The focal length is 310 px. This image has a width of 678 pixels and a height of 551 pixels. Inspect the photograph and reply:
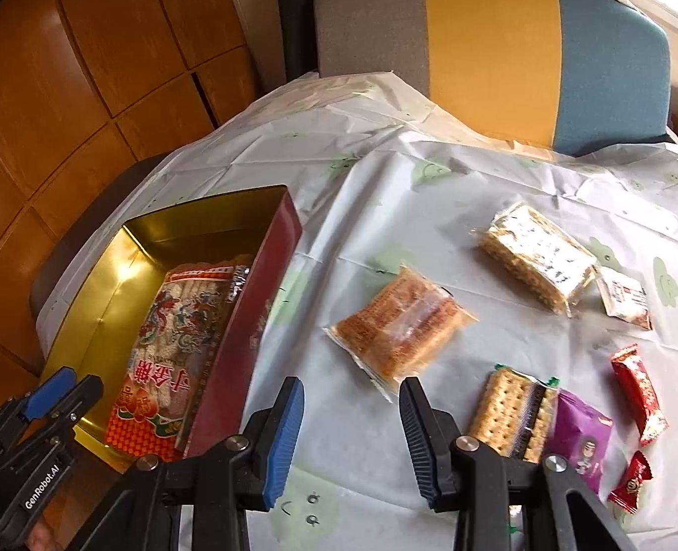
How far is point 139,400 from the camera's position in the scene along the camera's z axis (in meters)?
0.205

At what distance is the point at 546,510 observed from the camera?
4.3 centimetres

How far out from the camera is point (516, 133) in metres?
0.708

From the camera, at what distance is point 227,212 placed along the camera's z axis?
0.327m

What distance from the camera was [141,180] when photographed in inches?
24.53

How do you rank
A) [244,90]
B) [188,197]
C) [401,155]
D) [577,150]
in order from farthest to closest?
[244,90] > [577,150] > [188,197] > [401,155]

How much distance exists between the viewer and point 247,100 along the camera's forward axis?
48.58 inches

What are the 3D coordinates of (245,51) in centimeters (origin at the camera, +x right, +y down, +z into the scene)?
(-44.8, -107.3, 111.5)

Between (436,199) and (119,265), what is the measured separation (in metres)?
0.420

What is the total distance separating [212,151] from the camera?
0.542 m

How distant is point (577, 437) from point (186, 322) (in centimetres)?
31.1

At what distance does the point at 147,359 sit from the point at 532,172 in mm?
468

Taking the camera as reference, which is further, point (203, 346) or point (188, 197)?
point (188, 197)

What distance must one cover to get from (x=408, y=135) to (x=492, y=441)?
38.8cm

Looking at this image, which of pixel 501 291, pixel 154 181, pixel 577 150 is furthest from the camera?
pixel 577 150

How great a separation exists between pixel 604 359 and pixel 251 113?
2.726 ft

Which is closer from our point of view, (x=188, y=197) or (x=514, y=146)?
(x=188, y=197)

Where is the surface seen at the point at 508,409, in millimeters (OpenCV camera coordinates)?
(104, 80, 153)

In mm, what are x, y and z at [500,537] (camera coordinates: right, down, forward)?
(32, 51, 37)

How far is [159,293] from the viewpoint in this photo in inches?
10.97

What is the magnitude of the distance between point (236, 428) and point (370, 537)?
4.66 inches

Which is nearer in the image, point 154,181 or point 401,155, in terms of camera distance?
point 401,155

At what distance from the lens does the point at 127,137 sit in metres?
0.792
